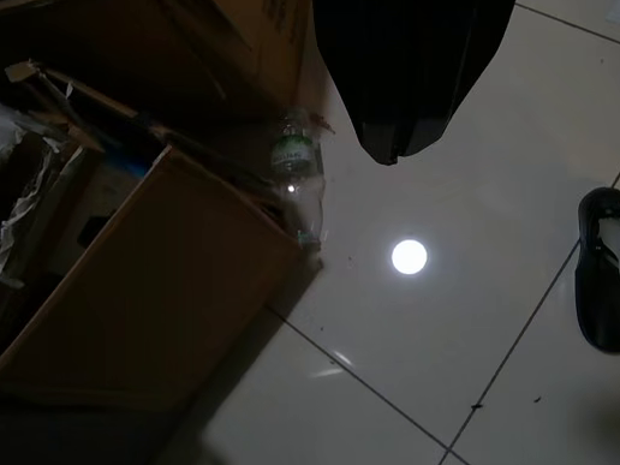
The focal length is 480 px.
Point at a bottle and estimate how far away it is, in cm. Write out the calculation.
Pixel: (296, 159)
Endpoints: (289, 111), (308, 246)
Size in the image = √((308 − 289)² + (246 − 111)²) = 136 px
Real size ≈ 20.1 cm
Depth = focal length × real size ÷ size in the image = 480 × 20.1 ÷ 136 = 70.9 cm
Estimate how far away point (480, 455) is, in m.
0.57
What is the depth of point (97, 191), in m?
0.38
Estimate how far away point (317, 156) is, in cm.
70.4
